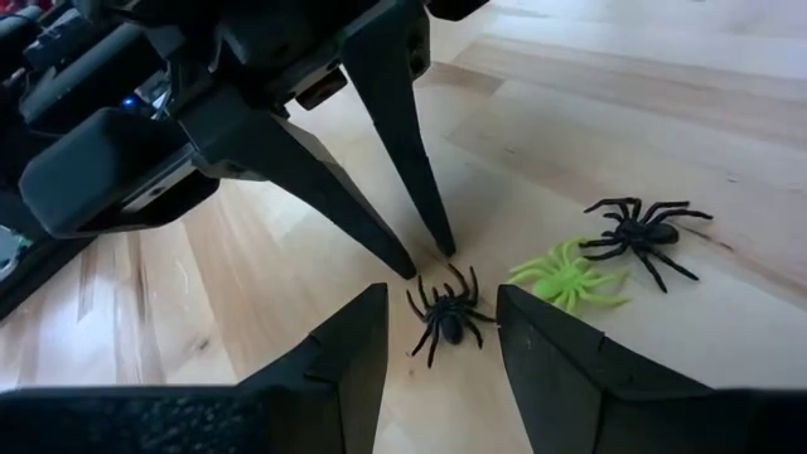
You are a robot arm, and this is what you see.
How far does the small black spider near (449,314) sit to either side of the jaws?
right 3 mm
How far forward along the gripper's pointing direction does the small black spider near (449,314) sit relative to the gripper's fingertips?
around 14 mm
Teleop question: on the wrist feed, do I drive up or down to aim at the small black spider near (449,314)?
down
